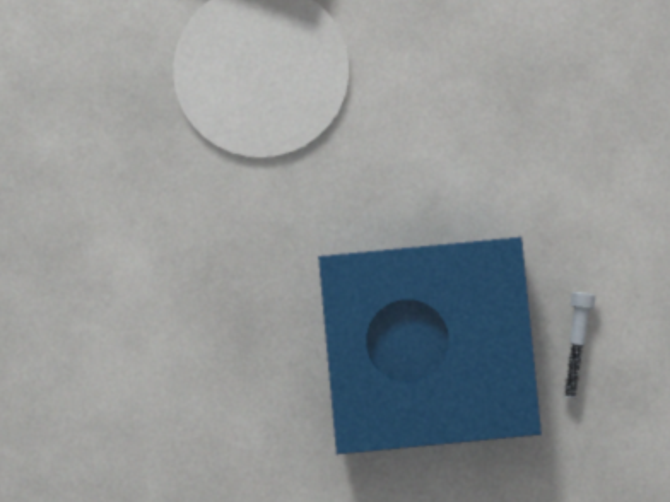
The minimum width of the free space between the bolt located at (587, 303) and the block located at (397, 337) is 0.6 inches.
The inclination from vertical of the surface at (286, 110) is 90 deg.
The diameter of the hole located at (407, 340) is 1.6 inches.
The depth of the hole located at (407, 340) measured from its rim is 0.3 inches.
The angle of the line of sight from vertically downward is 7 deg.
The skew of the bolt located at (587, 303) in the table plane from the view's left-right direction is 82 deg.
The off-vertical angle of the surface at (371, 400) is 90 deg.
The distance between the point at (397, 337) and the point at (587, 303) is 3.9 inches.
